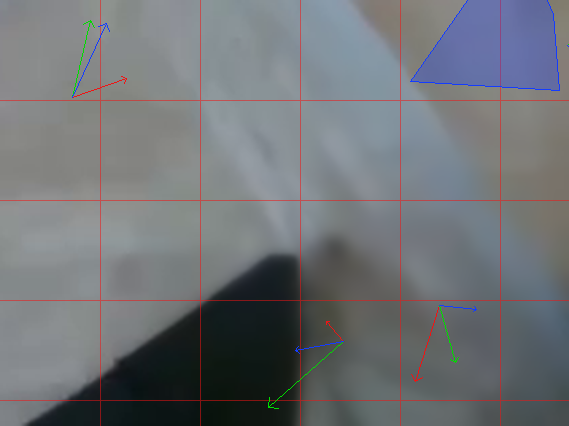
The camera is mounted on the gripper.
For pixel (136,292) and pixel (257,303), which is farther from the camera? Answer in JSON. {"estimate": "pixel (136,292)"}
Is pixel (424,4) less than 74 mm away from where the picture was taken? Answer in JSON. {"estimate": false}
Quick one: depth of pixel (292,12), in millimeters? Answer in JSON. {"estimate_mm": 119}
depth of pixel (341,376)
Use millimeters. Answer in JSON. {"estimate_mm": 109}
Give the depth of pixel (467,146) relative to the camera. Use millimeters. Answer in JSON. {"estimate_mm": 113}
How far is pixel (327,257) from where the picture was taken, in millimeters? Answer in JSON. {"estimate_mm": 112}
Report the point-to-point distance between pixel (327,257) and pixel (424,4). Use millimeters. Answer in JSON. {"estimate_mm": 37}
